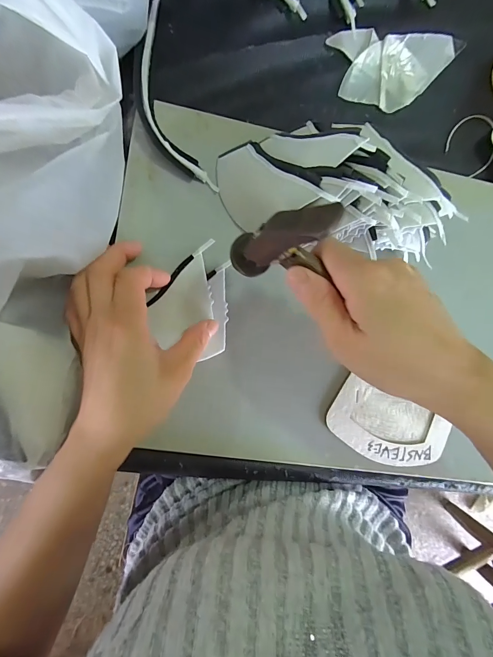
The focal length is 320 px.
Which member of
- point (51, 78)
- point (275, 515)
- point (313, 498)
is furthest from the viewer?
point (313, 498)

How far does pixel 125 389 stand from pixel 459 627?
0.217 m

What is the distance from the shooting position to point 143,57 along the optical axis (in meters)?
0.265

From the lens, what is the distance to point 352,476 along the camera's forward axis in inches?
12.45

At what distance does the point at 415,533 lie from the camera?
44.86 inches

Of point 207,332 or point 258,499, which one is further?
point 258,499

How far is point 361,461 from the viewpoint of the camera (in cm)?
29.7

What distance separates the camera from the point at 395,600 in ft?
0.556

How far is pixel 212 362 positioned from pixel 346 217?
0.155 m

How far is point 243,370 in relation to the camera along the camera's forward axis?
285 mm

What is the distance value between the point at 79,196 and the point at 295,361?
20.4 centimetres

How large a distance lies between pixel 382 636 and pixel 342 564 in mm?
36

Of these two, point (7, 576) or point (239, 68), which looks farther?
point (239, 68)

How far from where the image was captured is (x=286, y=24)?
30.1cm

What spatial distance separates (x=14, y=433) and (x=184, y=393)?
0.116 m

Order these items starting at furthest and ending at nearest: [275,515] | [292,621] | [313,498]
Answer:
1. [313,498]
2. [275,515]
3. [292,621]

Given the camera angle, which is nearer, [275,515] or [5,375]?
[5,375]

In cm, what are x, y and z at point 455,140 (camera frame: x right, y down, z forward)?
(21.0, -18.9, 32.5)

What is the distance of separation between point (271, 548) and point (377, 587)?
5.9 centimetres

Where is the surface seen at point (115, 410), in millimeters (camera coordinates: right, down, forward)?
(-83, 52, 205)

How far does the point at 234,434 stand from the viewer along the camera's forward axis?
0.283 meters

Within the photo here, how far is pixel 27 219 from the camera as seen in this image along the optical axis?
16.3 cm

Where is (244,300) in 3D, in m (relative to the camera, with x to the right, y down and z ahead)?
(-0.001, -0.024, 0.279)
